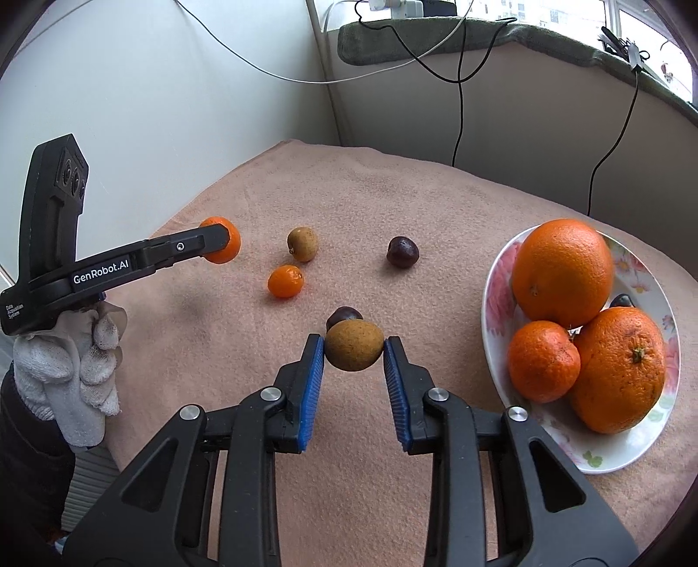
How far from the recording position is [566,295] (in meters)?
0.099

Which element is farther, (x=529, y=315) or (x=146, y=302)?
(x=146, y=302)

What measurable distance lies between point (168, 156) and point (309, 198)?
215mm

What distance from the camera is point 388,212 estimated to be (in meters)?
0.246

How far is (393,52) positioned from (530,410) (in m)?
0.479

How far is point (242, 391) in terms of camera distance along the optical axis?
0.158 m

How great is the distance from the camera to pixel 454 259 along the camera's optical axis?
19.8cm

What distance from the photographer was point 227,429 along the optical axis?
66 millimetres

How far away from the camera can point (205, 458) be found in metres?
0.056

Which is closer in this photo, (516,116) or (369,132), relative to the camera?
(516,116)

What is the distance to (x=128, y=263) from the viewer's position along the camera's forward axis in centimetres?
9.9

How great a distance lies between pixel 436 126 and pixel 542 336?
0.396 m

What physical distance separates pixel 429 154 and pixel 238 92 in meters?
0.336

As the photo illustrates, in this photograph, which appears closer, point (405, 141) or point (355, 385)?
point (355, 385)

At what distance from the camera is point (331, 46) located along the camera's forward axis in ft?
1.195

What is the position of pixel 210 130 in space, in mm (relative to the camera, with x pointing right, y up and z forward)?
(-205, 211, 310)

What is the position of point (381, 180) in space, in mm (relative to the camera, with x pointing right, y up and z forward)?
(35, 106, 284)
